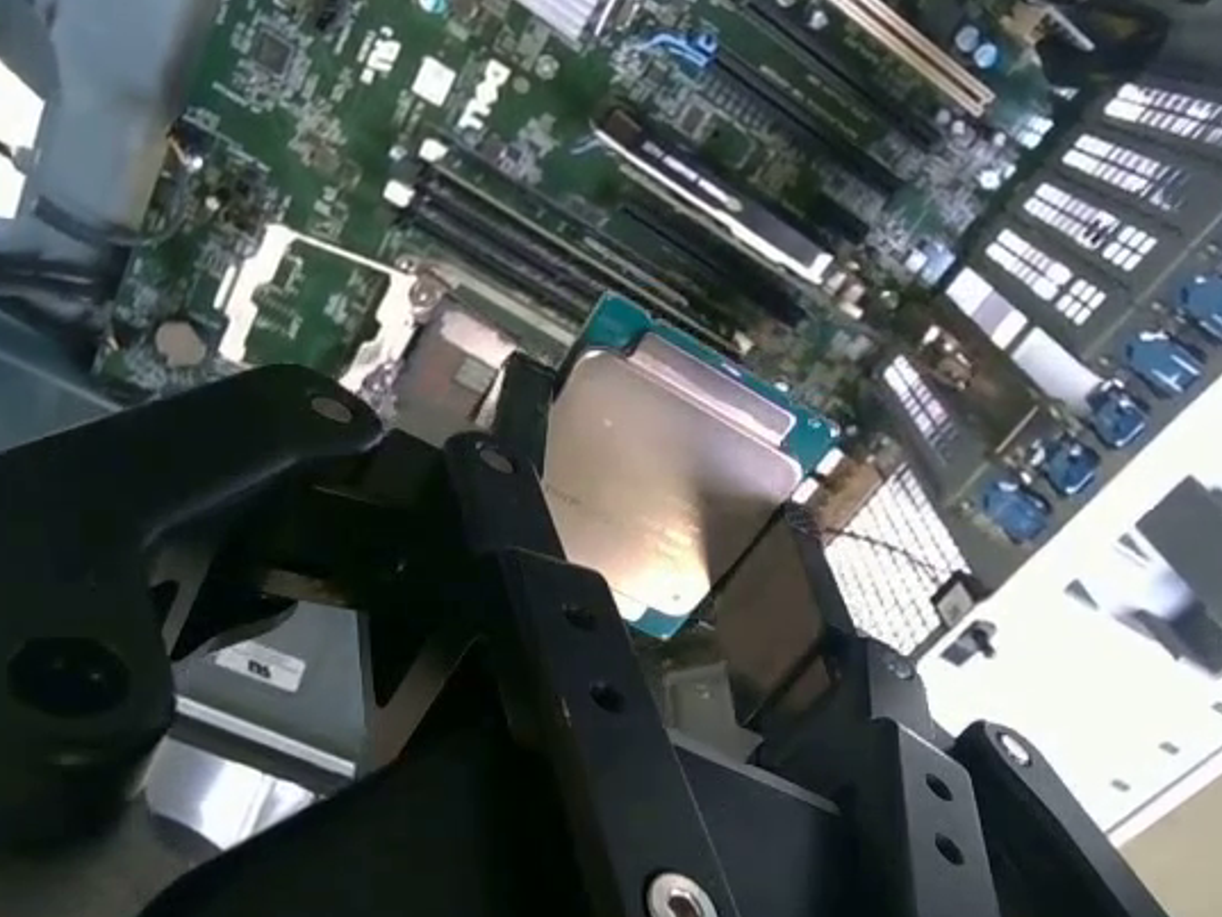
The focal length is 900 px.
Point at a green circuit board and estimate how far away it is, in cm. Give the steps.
Position in the image: (356, 83)
Edge pixels: (199, 171), (988, 189)
Span in pixels = sqrt((988 - 199)^2 + (189 - 171)^2) = 789 px
Real span ≈ 30.8 cm
Depth = focal length * real span / span in pixels = 900 * 30.8 / 789 = 35.1 cm
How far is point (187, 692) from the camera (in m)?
0.290
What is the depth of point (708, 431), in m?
0.143
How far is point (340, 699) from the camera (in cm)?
33.2
